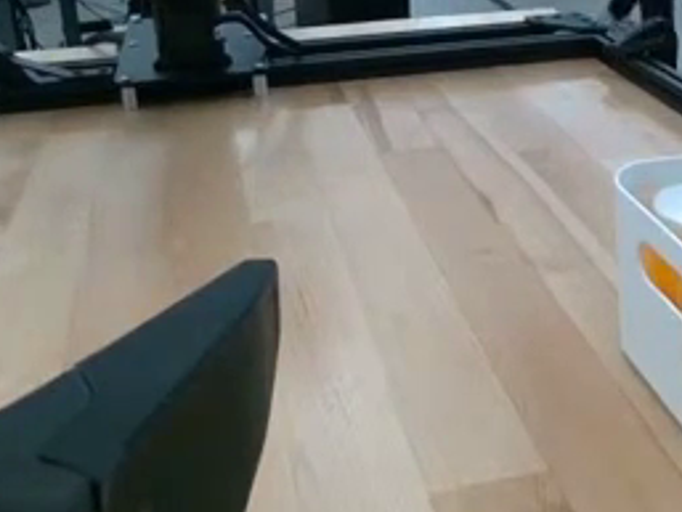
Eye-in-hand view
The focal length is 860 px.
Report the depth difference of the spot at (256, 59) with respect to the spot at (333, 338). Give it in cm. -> 33.0 cm.
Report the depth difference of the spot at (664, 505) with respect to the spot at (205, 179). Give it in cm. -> -27.1 cm.
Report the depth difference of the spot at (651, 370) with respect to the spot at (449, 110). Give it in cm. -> -30.9 cm.
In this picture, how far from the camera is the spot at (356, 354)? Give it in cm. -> 40.3 cm.
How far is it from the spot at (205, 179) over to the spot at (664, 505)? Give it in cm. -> 37.0 cm.
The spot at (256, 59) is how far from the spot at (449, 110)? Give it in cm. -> 18.4 cm.
